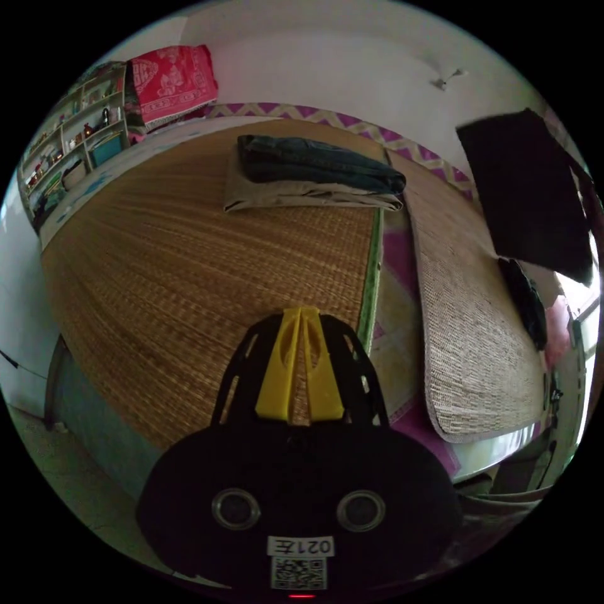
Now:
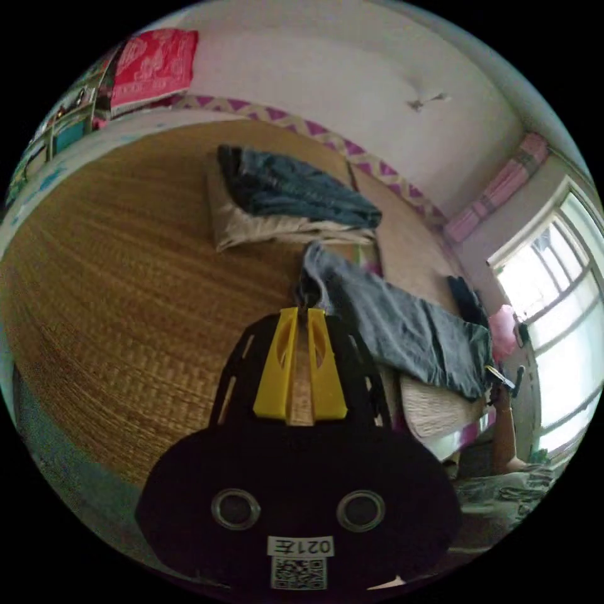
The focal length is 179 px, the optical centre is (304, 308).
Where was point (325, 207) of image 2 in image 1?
[335, 171]
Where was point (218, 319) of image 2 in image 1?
[214, 262]
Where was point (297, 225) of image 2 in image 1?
[302, 187]
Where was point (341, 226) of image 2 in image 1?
[357, 190]
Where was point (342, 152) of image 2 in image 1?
[378, 140]
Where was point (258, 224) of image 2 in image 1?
[260, 188]
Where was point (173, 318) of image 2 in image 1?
[178, 261]
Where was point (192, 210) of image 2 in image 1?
[213, 188]
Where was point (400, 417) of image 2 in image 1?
[419, 402]
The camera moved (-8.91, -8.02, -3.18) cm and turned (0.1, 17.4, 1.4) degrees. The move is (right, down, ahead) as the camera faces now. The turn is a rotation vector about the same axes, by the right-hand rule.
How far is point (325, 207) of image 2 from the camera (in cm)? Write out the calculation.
In image 1: (335, 171)
Lens distortion: too large to triangulate
Depth ≈ 37.4 cm
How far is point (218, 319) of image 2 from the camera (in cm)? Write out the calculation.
In image 1: (214, 262)
Lens distortion: too large to triangulate
Depth ≈ 22.5 cm
